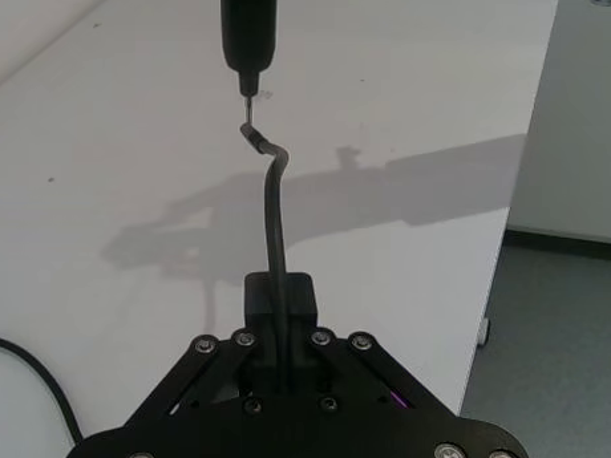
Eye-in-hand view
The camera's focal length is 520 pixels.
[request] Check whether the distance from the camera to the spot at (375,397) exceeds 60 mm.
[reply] yes
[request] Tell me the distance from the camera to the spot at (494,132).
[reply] 401 mm
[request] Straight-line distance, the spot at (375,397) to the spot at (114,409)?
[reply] 177 mm
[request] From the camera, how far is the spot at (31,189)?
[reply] 392 mm
